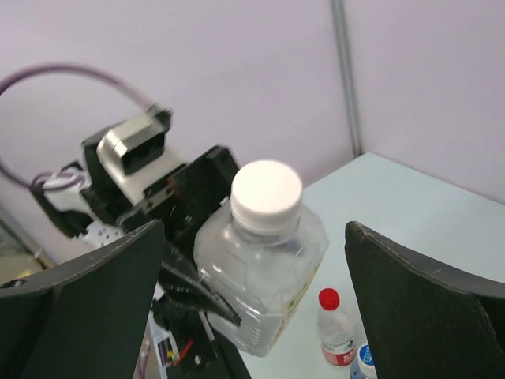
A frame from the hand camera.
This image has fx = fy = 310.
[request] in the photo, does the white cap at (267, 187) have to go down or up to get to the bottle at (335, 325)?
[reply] down
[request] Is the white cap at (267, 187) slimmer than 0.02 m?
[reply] no
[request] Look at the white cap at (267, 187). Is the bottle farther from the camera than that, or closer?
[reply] farther
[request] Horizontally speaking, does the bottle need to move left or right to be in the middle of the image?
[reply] left
